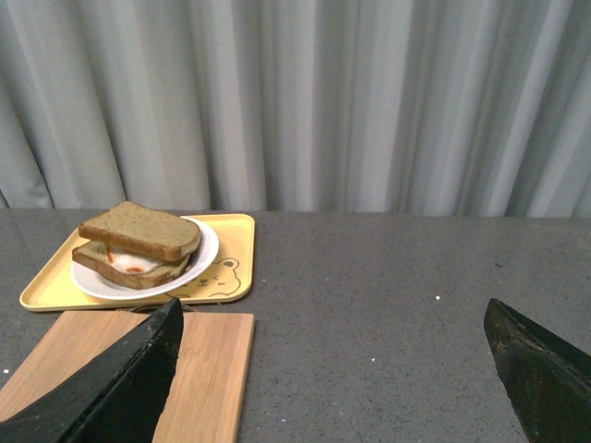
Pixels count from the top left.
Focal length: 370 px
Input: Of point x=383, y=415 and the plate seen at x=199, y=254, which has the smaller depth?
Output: point x=383, y=415
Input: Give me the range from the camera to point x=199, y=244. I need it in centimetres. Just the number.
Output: 54.7
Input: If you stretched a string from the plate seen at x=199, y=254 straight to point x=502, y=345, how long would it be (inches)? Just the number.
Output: 18.7
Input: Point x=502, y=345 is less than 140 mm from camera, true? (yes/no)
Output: yes
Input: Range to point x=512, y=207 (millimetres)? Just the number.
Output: 721
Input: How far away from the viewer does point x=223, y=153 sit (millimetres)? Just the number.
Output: 680
